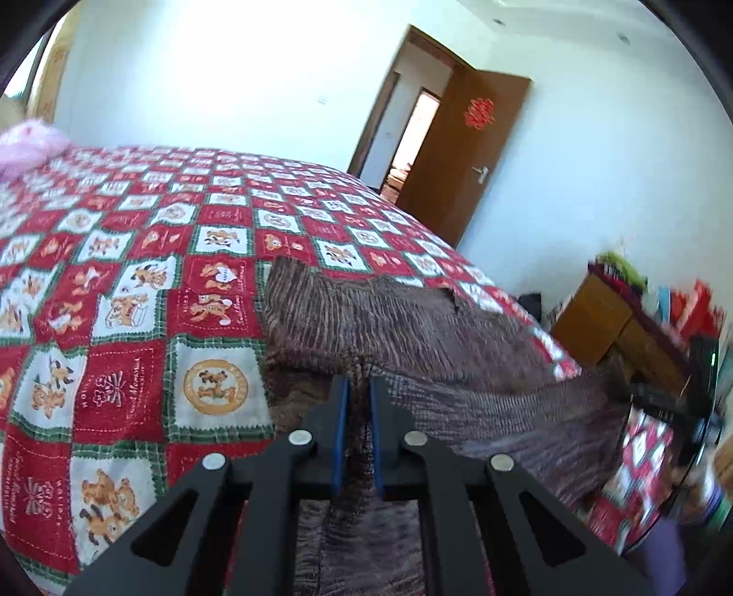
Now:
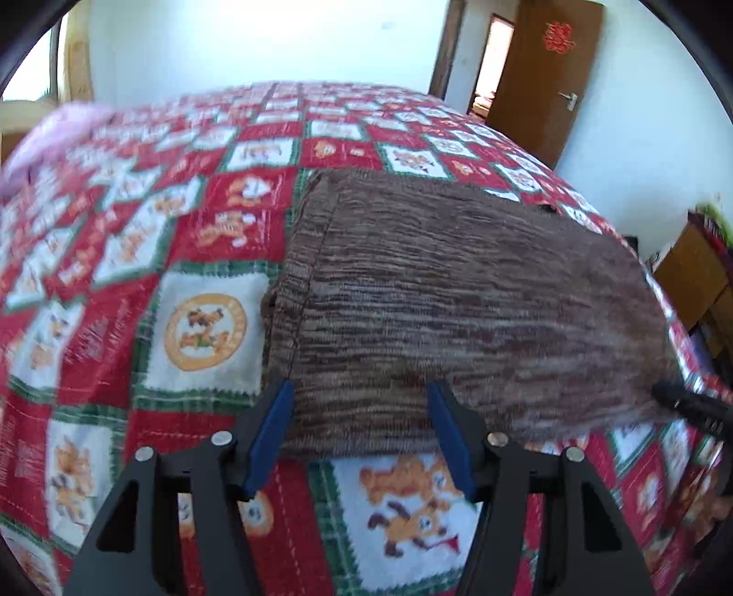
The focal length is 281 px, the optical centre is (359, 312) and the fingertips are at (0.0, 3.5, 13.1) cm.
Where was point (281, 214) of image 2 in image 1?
[250, 300]
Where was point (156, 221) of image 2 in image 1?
[144, 291]
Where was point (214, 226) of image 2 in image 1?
[199, 304]
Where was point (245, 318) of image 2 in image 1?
[245, 378]
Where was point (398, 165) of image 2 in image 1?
[329, 259]
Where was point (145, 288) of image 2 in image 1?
[154, 350]
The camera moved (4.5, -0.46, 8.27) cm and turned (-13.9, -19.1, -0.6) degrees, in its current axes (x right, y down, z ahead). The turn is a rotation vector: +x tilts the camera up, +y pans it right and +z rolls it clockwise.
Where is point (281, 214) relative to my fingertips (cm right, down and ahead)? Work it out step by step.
Same point in image 1: (250, 300)
Lens distortion: small
Corrected for the turn = (250, 300) rotated by (13.9, 19.1, 0.6) degrees = (347, 232)
Shift in x = 347 - 281 = 66 px
Pixels from centre = 347 - 359 = -12 px
Depth = (focal length * move right - pixels from centre * move ahead) / shift = (281 * 4.5 - (-12) * 8.27) / 66 = (1264.5 - (-99.24)) / 66 = 1363.74 / 66 = 20.7 cm
Right of the camera: about -6.2 cm
Down from the camera: about -7.7 cm
From the fingertips = (right, down, depth) - fingertips = (-6.2, -7.7, 20.7) - (0.0, 3.5, 13.1) = (-6.2, -11.2, 7.6) cm
Would the fingertips close on that exact spot? no
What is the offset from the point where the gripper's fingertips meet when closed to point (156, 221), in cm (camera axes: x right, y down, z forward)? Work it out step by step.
Same point in image 1: (144, 291)
Lens distortion: significant, but it mostly cancels in the depth
Corrected for the turn = (144, 291) rotated by (13.9, 19.1, 0.6) degrees = (261, 227)
Shift in x = 261 - 156 = 105 px
Pixels from centre = 261 - 359 = -98 px
Depth = (focal length * move right - pixels from centre * move ahead) / shift = (281 * 4.5 - (-98) * 8.27) / 105 = (1264.5 - (-810.46)) / 105 = 2074.96 / 105 = 19.8 cm
Right of the camera: about -18.6 cm
Down from the camera: about -8.3 cm
From the fingertips = (right, down, depth) - fingertips = (-18.6, -8.3, 19.8) - (0.0, 3.5, 13.1) = (-18.6, -11.8, 6.7) cm
Would the fingertips close on that exact spot? no
